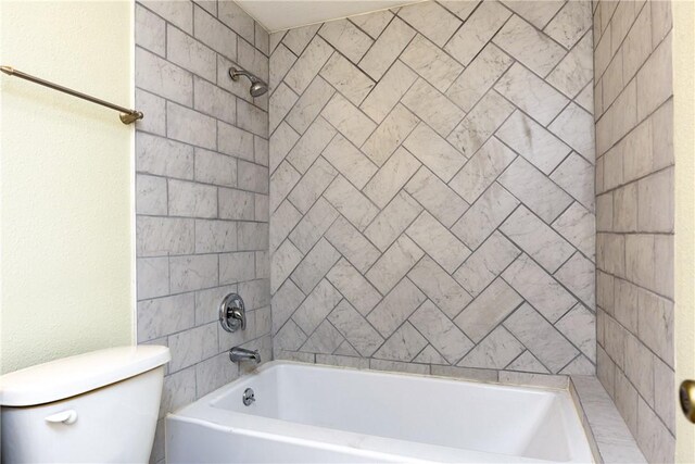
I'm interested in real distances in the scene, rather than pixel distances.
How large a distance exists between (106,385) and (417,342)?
1.39 m

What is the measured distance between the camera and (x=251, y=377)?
6.61 ft

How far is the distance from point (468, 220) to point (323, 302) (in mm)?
876

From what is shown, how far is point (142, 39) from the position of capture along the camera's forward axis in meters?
1.51

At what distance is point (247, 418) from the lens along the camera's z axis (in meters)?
1.55

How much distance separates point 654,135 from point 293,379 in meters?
1.89

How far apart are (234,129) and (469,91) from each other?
3.79 feet

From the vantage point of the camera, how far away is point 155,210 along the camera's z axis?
1.55 meters

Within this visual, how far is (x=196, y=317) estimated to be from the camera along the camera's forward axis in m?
1.73

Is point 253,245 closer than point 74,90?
No

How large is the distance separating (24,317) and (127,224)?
440 mm

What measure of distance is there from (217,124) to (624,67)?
1.60m

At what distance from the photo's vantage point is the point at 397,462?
4.09ft

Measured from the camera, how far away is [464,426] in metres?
1.90

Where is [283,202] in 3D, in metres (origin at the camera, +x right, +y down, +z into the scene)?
(-0.36, -0.16, 2.30)

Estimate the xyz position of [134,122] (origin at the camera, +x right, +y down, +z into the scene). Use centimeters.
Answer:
(-76, -39, 147)

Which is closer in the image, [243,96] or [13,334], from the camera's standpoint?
[13,334]

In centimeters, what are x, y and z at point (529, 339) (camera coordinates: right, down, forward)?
(83, 49, 187)

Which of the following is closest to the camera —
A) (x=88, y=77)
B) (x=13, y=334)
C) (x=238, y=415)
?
(x=13, y=334)

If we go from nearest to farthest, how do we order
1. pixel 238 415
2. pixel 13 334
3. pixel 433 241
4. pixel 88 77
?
1. pixel 13 334
2. pixel 88 77
3. pixel 238 415
4. pixel 433 241

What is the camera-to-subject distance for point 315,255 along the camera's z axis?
2238mm

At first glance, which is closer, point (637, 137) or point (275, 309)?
point (637, 137)

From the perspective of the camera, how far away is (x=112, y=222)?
139 cm
